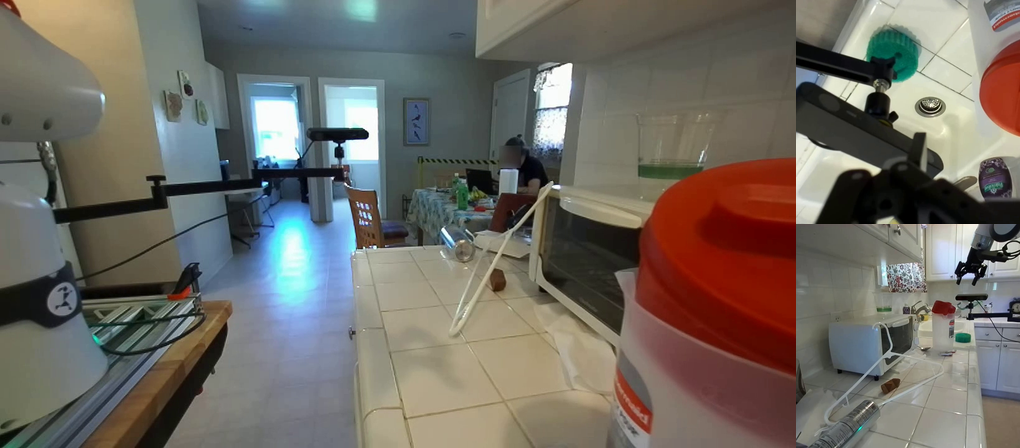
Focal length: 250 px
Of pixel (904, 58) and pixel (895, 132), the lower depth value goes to pixel (895, 132).
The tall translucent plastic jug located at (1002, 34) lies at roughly 27.7 cm from the camera.
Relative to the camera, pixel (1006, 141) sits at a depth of 72.6 cm.
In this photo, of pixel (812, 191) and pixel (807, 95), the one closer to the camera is pixel (807, 95).
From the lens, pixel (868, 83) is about 33.5 cm away.
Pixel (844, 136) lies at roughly 23.9 cm from the camera.
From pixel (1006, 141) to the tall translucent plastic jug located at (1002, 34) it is 51.6 cm.
